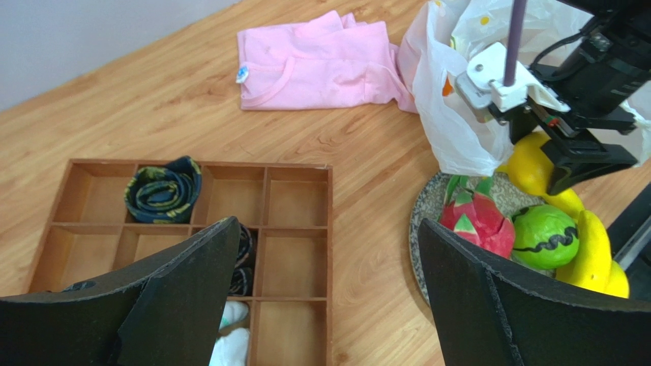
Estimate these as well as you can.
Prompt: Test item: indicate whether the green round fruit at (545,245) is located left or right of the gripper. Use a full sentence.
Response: The side of the gripper that the green round fruit at (545,245) is on is the right.

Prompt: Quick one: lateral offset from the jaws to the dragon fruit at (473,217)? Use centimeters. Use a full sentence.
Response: The arm's lateral step to align the jaws with the dragon fruit at (473,217) is 16.2 centimeters right.

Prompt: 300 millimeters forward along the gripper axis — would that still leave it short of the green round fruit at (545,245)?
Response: No

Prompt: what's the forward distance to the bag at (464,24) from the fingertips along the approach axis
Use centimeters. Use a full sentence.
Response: Along where the gripper points, the separation between its tips and the bag at (464,24) is 39.9 centimeters.

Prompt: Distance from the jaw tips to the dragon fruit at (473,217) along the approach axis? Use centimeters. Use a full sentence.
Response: The dragon fruit at (473,217) lies ahead of the gripper tips, along the gripper axis, by 13.1 centimeters.

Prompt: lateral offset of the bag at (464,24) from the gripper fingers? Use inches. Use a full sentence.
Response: To be in line with the bag at (464,24), the fingertips should slide 7.5 inches right.

